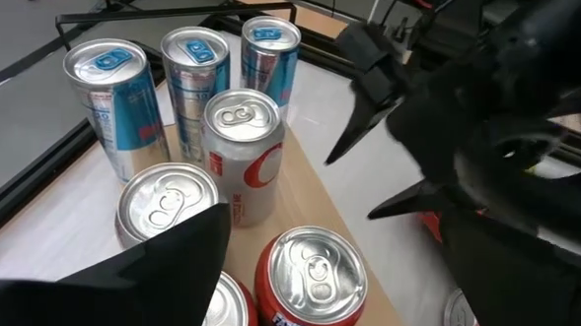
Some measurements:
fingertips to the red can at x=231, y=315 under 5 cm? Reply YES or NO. NO
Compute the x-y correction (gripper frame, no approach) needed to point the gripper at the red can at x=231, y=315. 4.4 cm to the left / 6.6 cm down
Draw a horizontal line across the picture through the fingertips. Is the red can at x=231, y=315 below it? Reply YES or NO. YES
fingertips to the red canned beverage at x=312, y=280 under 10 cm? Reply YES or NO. YES
